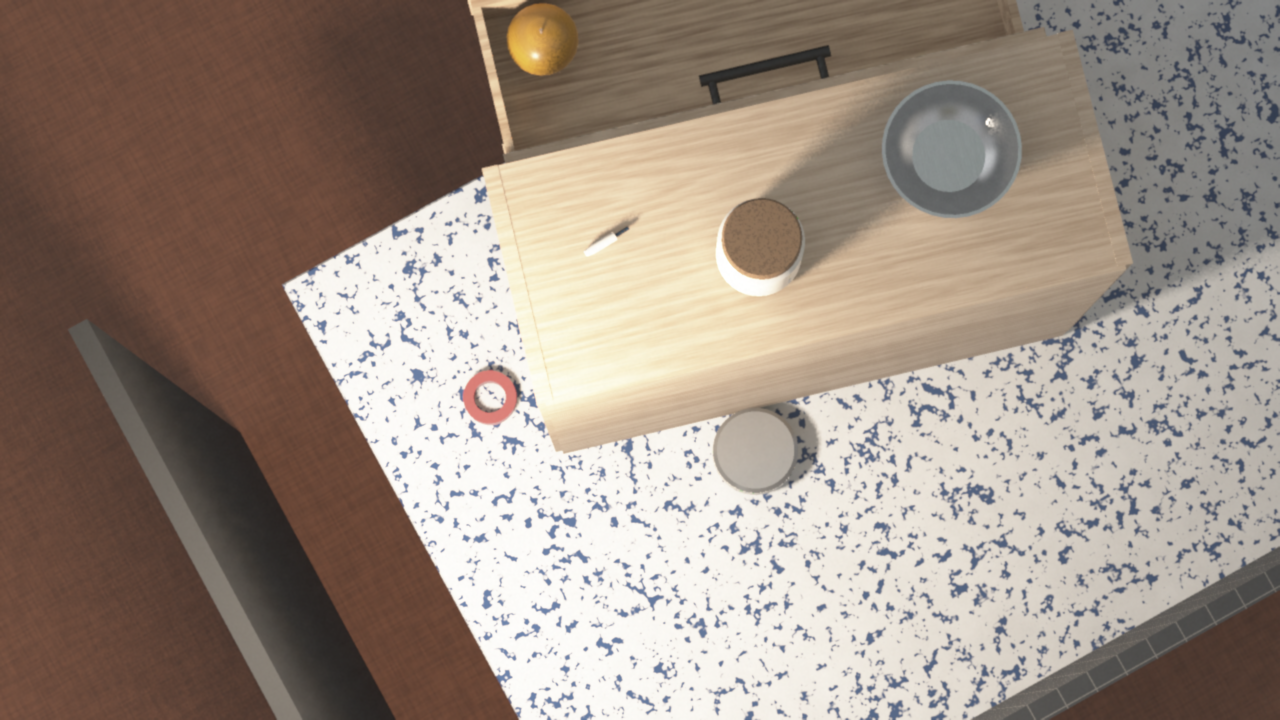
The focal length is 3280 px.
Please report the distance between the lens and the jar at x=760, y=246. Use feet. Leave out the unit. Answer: 9.0
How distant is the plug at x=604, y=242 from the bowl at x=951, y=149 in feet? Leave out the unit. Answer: 1.0
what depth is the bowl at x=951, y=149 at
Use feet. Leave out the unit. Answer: 9.3
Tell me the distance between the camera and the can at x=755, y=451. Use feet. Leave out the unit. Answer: 10.7
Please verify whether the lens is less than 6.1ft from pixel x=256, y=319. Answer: No.
